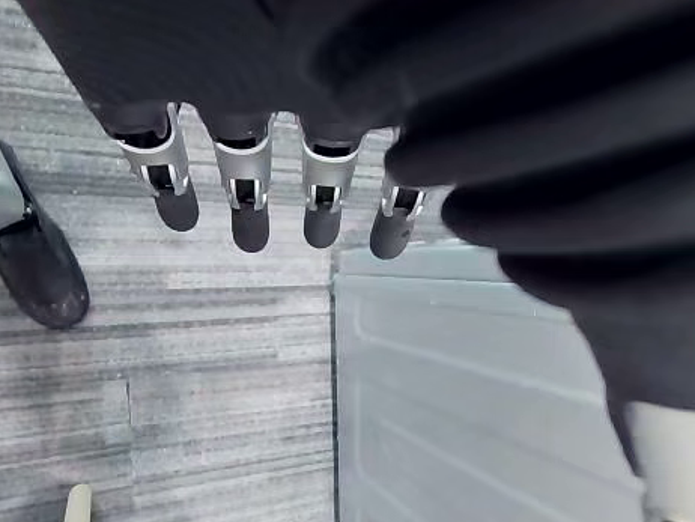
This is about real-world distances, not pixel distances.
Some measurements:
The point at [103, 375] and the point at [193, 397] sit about 10.3 cm from each other.
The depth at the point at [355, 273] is 56.8 cm.
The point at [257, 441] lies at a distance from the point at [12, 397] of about 27.5 cm.
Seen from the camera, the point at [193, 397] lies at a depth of 52.9 cm.
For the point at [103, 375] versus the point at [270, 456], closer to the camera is the point at [103, 375].
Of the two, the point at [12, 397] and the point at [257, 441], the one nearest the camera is the point at [12, 397].
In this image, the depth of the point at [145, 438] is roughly 50.6 cm.
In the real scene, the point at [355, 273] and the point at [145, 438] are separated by 31.8 cm, point to point.
